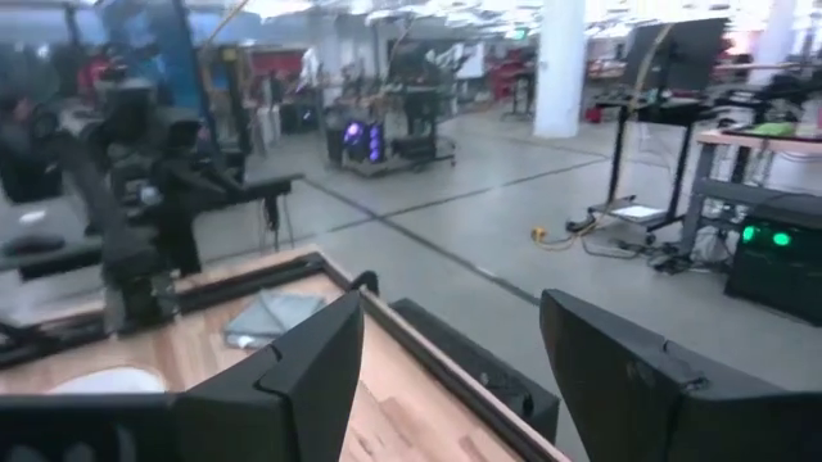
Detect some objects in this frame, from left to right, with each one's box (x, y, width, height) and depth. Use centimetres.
white plate: [48, 367, 119, 27], 63.9 cm
gray folded cloth: [223, 290, 102, 58], 78.7 cm
white pillar: [308, 14, 34, 90], 495.4 cm
black rolling cart: [501, 69, 36, 52], 569.0 cm
white pillar: [534, 0, 52, 137], 513.2 cm
black rolling cart: [566, 18, 160, 226], 254.9 cm
black monitor: [622, 18, 105, 73], 254.9 cm
metal workbench: [678, 130, 144, 128], 242.1 cm

